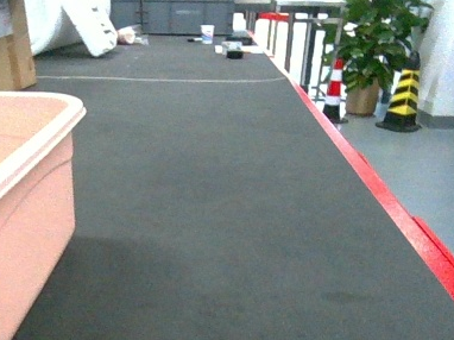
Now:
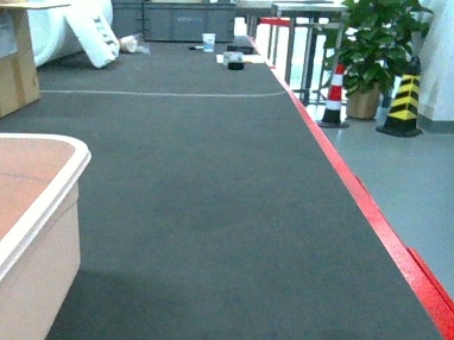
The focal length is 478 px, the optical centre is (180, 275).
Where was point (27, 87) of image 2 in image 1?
[23, 71]
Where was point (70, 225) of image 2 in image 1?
[63, 187]
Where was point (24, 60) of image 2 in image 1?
[20, 43]
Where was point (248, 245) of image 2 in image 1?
[249, 215]
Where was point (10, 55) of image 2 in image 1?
[5, 37]
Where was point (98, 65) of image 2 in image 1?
[95, 54]
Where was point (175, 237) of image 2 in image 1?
[173, 207]
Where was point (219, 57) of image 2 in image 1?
[218, 48]
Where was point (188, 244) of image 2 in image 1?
[186, 214]
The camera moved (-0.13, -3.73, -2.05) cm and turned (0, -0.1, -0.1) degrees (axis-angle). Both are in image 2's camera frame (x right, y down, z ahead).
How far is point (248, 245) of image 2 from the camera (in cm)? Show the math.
Same point in image 1: (249, 215)
Lens distortion: small
Without the rotation = (249, 215) rotated by (0, 0.1, 0.1) degrees = (250, 215)
Shift in y = 215 - 245 = -30 px
Pixels from centre = 215 - 275 = -60 px
Depth = (focal length × move down - pixels from centre × move ahead) / shift = (478 × (-3.73) - (-60) × (-2.05)) / (-30) = (-1782.94 - 123) / (-30) = -1905.94 / (-30) = 63.5 cm
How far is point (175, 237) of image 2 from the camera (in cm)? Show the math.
Same point in image 1: (173, 207)
Lens distortion: small
Without the rotation = (173, 207) rotated by (0, 0.1, 0.1) degrees = (174, 207)
Shift in y = 207 - 237 = -30 px
Pixels from centre = 207 - 275 = -68 px
Depth = (focal length × move down - pixels from centre × move ahead) / shift = (478 × (-3.73) - (-68) × (-2.05)) / (-30) = (-1782.94 - 139.4) / (-30) = -1922.34 / (-30) = 64.1 cm
